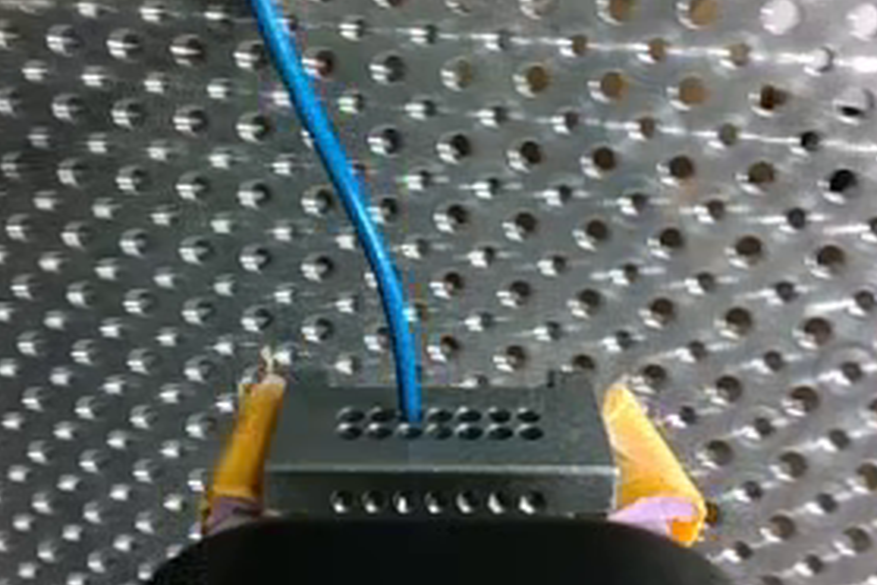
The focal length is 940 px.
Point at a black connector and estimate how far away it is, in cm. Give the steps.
Location: (441, 454)
Edge pixels: (271, 445), (608, 445)
Span in pixels = 608 - 271 = 337 px
Physical span ≈ 3.9 cm
Distance from the camera = focal length · physical span / span in pixels = 940 · 3.9 / 337 = 10.9 cm
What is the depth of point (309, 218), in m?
0.280
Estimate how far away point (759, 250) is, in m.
0.255
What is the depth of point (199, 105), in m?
0.277
